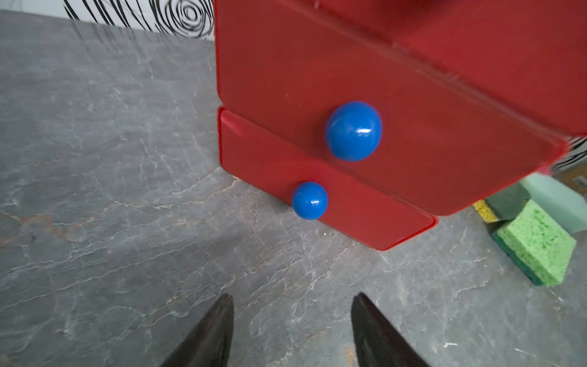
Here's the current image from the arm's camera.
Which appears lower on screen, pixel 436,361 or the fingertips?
pixel 436,361
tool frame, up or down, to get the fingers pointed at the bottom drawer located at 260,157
up
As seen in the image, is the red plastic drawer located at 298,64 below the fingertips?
no
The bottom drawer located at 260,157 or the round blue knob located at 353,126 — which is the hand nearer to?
the round blue knob
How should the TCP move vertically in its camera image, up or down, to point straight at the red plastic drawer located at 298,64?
up
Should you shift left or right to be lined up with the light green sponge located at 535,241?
right
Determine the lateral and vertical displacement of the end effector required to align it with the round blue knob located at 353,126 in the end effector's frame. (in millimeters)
right 32 mm, up 65 mm
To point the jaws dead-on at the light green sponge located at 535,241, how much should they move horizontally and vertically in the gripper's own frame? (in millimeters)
right 311 mm, down 90 mm
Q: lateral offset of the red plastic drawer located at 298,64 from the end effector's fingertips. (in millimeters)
right 4 mm
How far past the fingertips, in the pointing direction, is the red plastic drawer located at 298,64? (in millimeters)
about 64 mm
